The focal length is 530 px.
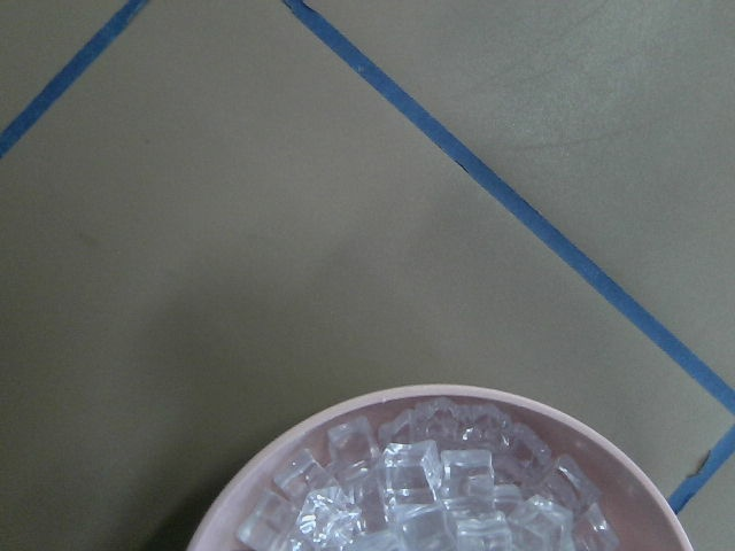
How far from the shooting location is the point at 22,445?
0.289 metres

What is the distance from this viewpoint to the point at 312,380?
0.952 feet

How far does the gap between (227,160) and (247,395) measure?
129mm

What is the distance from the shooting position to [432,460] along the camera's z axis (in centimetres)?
23.5

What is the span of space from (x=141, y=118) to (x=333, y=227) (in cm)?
12.1

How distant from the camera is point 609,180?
0.963 feet

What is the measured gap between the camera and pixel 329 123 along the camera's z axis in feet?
0.959

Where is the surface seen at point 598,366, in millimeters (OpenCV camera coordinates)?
(127, 51, 292)

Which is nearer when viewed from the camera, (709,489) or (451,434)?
(451,434)

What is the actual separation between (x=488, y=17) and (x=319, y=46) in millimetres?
95

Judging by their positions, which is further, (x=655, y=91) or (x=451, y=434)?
(x=655, y=91)

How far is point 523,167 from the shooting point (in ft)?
0.961

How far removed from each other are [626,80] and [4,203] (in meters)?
0.350

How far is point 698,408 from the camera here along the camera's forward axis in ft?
0.961

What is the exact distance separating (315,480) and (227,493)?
59 mm

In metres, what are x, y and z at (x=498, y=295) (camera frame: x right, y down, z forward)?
(0.072, 0.012, 0.292)

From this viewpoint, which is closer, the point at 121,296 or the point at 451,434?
the point at 451,434

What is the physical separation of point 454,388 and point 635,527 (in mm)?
104

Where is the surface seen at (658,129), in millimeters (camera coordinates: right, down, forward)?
(161, -80, 294)

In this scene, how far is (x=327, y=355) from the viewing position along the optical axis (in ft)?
0.954

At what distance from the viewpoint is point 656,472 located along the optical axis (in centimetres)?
29.2
